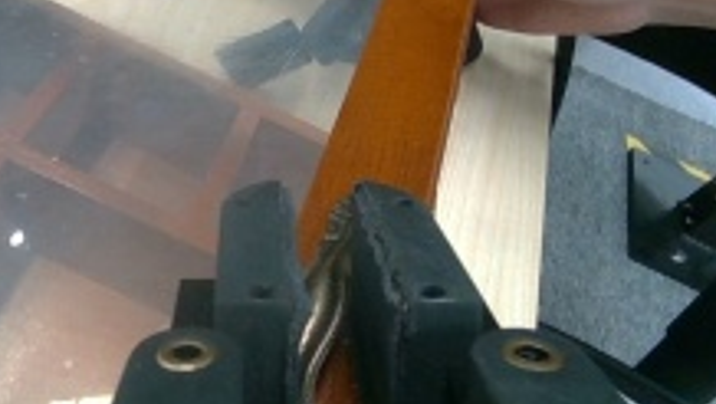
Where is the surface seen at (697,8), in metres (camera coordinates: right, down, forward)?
(0.160, -0.093, 0.367)

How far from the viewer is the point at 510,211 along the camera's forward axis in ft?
1.216

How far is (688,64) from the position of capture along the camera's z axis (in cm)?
165.7

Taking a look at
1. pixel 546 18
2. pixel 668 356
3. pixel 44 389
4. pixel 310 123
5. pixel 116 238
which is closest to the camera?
pixel 44 389

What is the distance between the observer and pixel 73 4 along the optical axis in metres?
0.229

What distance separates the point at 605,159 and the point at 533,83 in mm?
1308

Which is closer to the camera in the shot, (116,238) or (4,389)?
(4,389)

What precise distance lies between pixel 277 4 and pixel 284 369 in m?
0.166

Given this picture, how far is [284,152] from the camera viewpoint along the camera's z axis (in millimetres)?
184

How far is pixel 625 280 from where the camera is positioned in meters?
1.468

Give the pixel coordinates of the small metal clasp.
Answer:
[310,313]

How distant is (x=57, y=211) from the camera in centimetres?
17.4

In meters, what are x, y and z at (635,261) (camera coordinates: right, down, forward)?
(0.541, 0.117, 1.514)

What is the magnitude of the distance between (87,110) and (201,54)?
3.8 cm

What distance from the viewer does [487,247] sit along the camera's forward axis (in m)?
0.349

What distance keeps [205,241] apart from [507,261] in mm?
210

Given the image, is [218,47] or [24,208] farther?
[218,47]

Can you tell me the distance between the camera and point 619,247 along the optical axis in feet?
4.978
